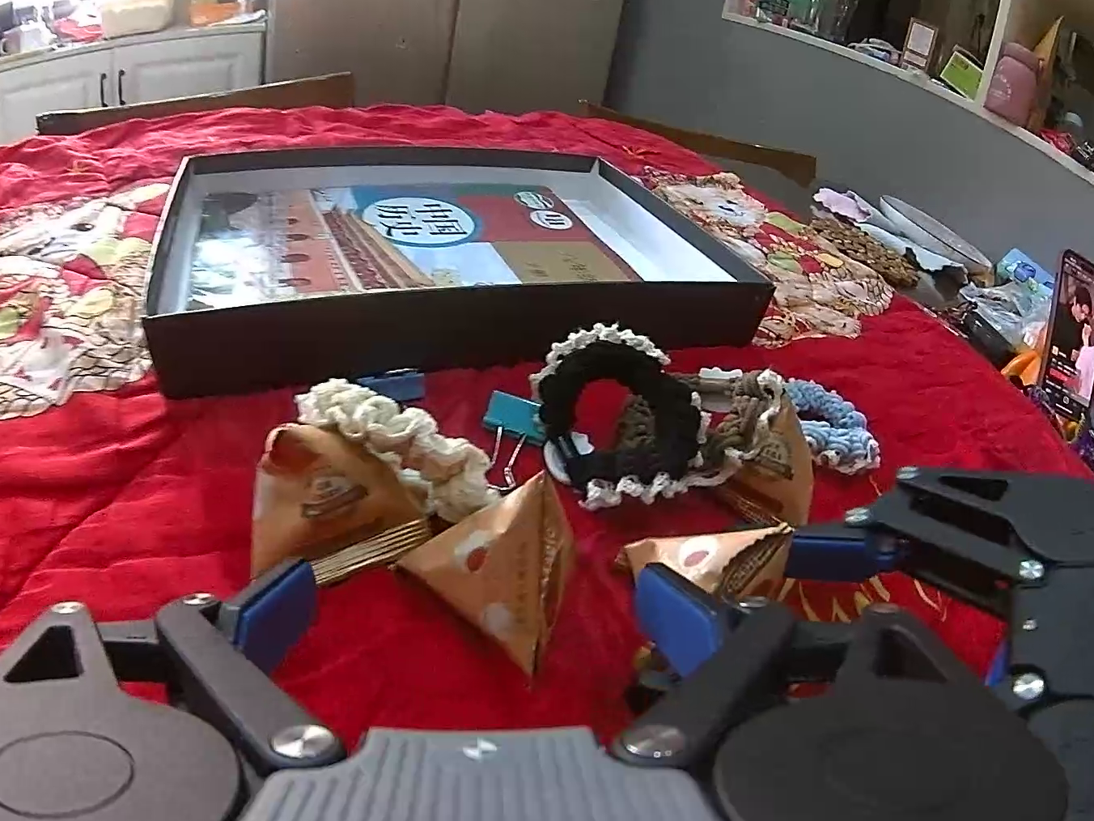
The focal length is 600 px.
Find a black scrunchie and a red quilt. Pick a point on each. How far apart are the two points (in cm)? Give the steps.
Black scrunchie: pixel (675, 446), depth ~ 20.4 cm
Red quilt: pixel (113, 501), depth ~ 18.9 cm
Gap across the image ~ 20.3 cm
Depth gap = 20.4 - 18.9 = 1.5 cm
Straight-line distance = sqrt(gap across the image**2 + depth gap**2) = sqrt(20.3**2 + 1.5**2) = 20.4 cm
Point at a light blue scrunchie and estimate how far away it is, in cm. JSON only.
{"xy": [841, 443], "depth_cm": 24.3}
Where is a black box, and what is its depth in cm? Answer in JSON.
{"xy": [603, 227], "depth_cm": 41.8}
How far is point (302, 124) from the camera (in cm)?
54.4
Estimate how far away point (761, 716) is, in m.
0.061
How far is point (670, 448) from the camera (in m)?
0.203
